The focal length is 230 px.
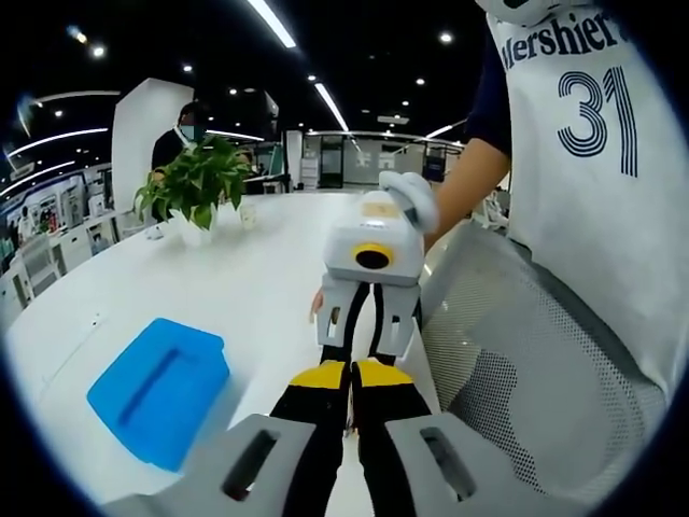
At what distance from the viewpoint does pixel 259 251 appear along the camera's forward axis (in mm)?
572

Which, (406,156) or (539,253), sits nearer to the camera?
(539,253)

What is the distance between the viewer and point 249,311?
0.336 metres

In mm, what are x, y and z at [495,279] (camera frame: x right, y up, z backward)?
(194, -26, -249)

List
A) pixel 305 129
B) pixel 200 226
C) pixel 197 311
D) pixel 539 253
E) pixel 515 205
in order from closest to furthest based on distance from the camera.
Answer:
pixel 539 253 → pixel 515 205 → pixel 197 311 → pixel 200 226 → pixel 305 129

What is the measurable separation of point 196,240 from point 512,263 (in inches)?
31.14

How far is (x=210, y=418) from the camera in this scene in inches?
6.18

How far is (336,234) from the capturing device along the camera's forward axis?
0.148m

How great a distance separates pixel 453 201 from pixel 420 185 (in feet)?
0.447

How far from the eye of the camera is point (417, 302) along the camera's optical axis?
181 mm

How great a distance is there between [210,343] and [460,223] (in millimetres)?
380

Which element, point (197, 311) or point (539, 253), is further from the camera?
point (197, 311)

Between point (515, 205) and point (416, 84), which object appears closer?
point (515, 205)

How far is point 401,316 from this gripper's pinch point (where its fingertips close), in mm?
72

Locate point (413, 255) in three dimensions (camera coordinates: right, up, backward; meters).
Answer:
(0.046, 0.003, -0.152)

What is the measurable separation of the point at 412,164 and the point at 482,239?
551.0cm

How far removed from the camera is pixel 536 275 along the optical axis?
0.635 feet

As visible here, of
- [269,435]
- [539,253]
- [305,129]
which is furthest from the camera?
[305,129]

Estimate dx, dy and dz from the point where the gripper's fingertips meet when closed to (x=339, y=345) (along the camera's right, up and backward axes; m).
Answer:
(-0.009, -0.008, -0.053)

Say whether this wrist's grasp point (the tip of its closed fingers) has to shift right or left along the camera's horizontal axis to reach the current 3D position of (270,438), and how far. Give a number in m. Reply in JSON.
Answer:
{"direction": "left", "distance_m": 0.026}

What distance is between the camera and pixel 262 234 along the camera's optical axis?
713mm

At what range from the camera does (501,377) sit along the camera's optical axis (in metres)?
0.196

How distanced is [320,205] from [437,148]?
5097 mm

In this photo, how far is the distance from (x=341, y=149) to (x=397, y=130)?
1485mm

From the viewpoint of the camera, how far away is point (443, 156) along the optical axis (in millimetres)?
4989

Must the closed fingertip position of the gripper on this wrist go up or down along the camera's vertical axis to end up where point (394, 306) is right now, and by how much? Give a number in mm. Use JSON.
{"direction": "up", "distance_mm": 21}

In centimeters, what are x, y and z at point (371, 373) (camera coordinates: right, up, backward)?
(1.2, -5.2, -9.5)
